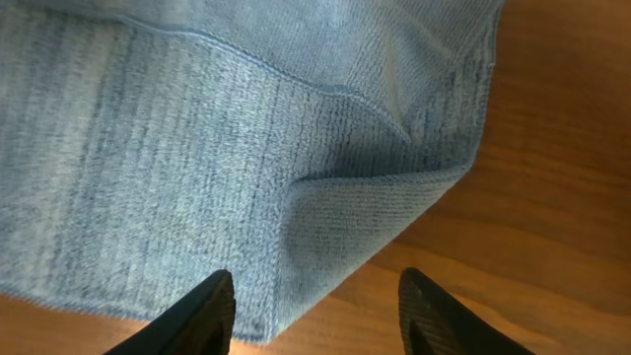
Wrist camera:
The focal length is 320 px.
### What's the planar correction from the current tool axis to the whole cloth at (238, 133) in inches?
Left by 1.4 inches and up by 1.0 inches

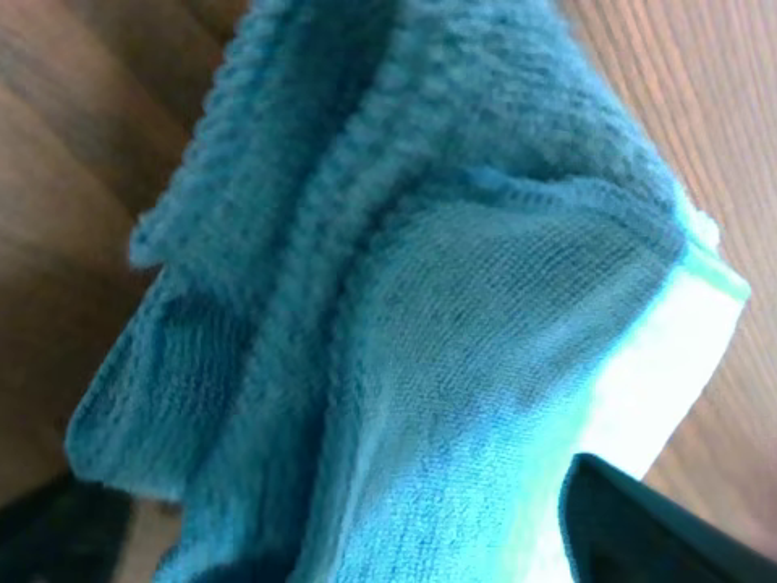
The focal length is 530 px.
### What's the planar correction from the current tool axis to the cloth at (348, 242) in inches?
Right by 0.1 inches and up by 1.7 inches

